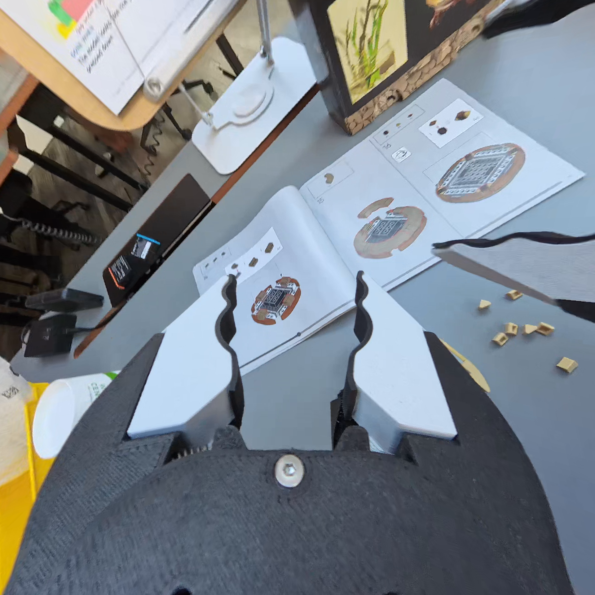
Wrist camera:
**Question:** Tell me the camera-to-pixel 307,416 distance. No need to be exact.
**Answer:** The camera is 25 cm from pixel 307,416.

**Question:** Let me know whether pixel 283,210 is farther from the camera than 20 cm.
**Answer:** Yes.

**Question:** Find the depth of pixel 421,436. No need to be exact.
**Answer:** Somewhere near 6 cm.

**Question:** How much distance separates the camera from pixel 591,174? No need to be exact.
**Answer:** Approximately 20 cm.

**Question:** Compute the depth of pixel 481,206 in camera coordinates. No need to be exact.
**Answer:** The depth is 23 cm.

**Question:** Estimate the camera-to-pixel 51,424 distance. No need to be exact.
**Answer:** Roughly 21 cm.

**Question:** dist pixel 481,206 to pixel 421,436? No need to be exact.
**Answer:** roughly 25 cm

